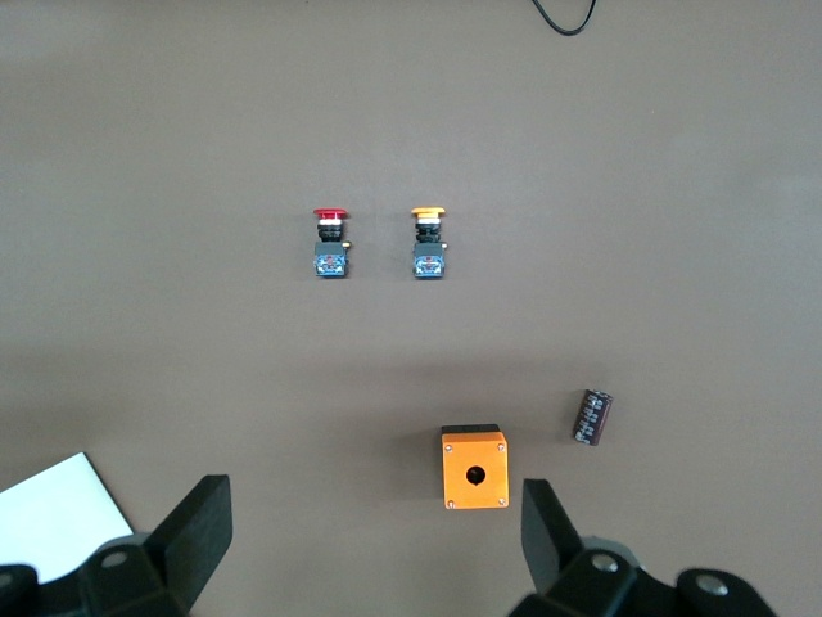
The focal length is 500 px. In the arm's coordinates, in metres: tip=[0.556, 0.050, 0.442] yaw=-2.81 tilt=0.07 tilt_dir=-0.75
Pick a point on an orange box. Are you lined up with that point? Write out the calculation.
Orange box: at (474, 469)
Spot straight below the gripper: (414, 339)
Offset right in the picture ~ 0.067 m
Offset up in the picture ~ -0.146 m
Picture right, in the arm's axes = (cos(yaw), sin(yaw)) = (cos(-2.81), sin(-2.81)) = (-0.946, -0.326)
Picture up, in the arm's axes = (-sin(yaw), cos(yaw)) = (0.326, -0.946)
Move = offset right * picture right + offset up * picture up = 0.067 * (-0.946, -0.326) + (-0.146) * (0.326, -0.946) = (-0.111, 0.116) m
Target = tip + move = (0.556, 0.050) + (-0.111, 0.116) = (0.445, 0.166) m
Distance to move = sqrt((-0.111)**2 + 0.116**2) = 0.161 m
Lined up (within 0.02 m)? 0.161 >= 0.02, so no
